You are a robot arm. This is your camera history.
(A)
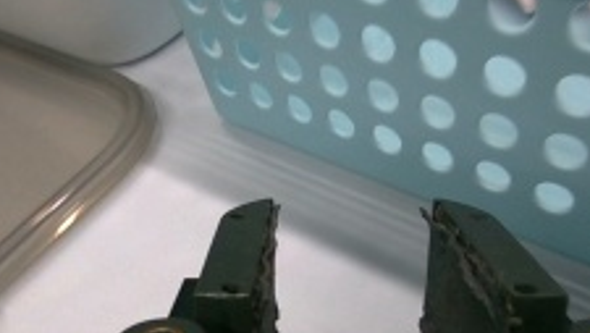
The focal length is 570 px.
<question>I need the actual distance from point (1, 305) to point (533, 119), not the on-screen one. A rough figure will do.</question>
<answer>6 inches</answer>
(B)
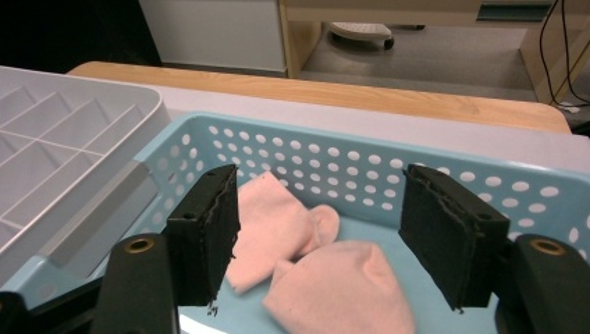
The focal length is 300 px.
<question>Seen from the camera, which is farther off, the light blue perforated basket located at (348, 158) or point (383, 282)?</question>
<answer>The light blue perforated basket located at (348, 158)</answer>
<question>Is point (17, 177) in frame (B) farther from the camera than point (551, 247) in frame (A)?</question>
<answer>Yep</answer>
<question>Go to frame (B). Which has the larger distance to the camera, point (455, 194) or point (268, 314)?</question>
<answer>Point (268, 314)</answer>
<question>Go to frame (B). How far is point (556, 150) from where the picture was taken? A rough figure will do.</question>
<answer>12 inches</answer>
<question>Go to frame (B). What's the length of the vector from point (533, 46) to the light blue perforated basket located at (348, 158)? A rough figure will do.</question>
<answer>68 inches</answer>
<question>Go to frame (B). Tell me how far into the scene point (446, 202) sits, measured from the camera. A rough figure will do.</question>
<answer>3 inches</answer>
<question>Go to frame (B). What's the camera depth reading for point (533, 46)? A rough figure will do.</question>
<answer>56 inches</answer>
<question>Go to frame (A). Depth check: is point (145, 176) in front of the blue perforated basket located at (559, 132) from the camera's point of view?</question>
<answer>Nope</answer>
